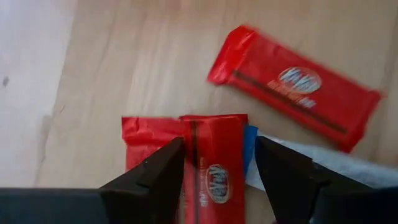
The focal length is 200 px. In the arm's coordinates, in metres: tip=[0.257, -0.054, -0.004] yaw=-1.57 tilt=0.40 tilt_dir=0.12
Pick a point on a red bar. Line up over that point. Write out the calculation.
Red bar: pixel (211, 168)
Going straight down, the gripper lands at: (219, 149)
Offset right in the picture: about -0.004 m
Offset up in the picture: about -0.009 m
Picture right, in the arm's axes = (cos(yaw), sin(yaw)) = (cos(-1.57), sin(-1.57)) = (0.001, -1.000)
Picture up, in the arm's axes = (-sin(yaw), cos(yaw)) = (1.000, 0.001)
Move = offset right * picture right + offset up * picture up = -0.004 * (0.001, -1.000) + (-0.009) * (1.000, 0.001) = (-0.009, 0.004) m
Goal = tip + move = (0.257, -0.054) + (-0.009, 0.004) = (0.248, -0.050) m
Length of the move = sqrt((-0.009)^2 + 0.004^2) = 0.010 m
Lined up before moving (within 0.02 m)? 0.010 < 0.02, so yes
